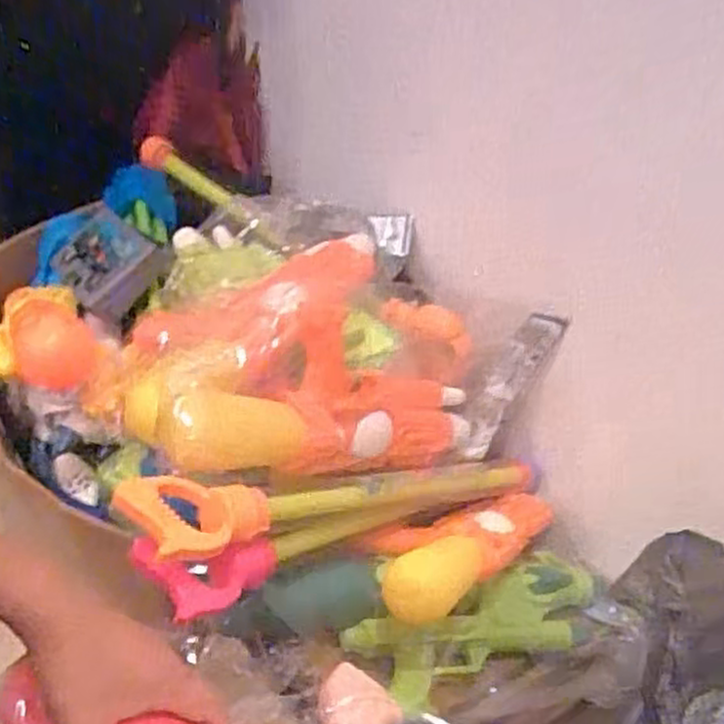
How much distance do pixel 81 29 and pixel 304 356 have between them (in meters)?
0.75

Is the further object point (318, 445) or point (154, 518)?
point (318, 445)

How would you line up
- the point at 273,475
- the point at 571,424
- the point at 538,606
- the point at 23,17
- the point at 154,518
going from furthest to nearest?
the point at 23,17, the point at 571,424, the point at 538,606, the point at 273,475, the point at 154,518

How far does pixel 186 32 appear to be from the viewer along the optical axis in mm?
1188

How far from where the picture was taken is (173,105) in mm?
1271

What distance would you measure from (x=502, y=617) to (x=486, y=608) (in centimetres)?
2.2

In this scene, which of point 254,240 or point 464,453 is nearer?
point 464,453

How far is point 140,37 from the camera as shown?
1.22m

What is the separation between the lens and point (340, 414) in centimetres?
77.9

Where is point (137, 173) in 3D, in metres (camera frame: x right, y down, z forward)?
(-0.338, -0.273, 1.219)

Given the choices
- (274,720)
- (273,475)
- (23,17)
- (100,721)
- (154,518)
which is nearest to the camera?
(100,721)

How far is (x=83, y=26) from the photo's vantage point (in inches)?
47.87

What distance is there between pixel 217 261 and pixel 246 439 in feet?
1.00

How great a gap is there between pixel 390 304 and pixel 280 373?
0.25 meters

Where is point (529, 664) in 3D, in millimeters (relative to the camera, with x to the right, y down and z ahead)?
(188, 340, 846)

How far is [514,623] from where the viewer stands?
0.86 metres

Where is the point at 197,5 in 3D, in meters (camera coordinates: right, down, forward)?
(-0.230, -0.479, 1.173)

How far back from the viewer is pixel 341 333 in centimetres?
78.0

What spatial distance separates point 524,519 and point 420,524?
5.54 inches

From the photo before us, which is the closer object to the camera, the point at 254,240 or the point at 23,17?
the point at 254,240

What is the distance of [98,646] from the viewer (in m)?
0.45

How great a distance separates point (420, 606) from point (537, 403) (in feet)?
1.22

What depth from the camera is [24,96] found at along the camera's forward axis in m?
1.32
